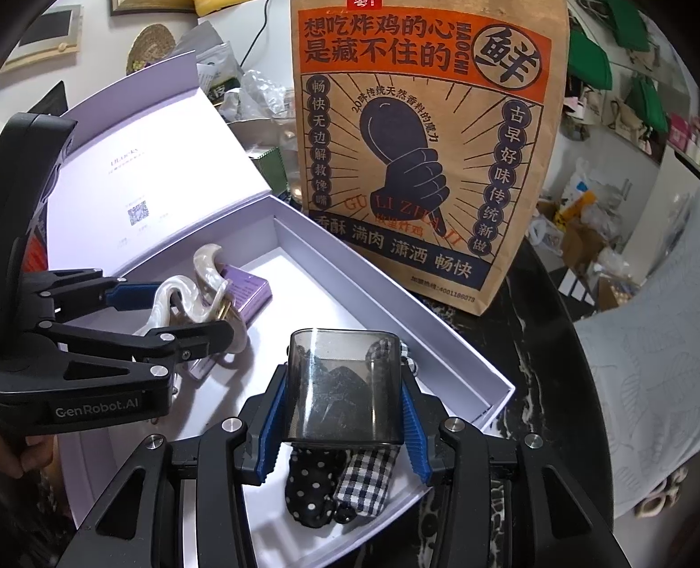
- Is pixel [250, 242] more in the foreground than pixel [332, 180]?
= No.
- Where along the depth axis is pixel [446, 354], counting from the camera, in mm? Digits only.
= 123
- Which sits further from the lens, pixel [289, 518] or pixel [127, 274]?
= pixel [127, 274]
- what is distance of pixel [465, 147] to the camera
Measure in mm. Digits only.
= 120
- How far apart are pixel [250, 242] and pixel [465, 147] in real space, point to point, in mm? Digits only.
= 177
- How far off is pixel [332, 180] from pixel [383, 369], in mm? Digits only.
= 127
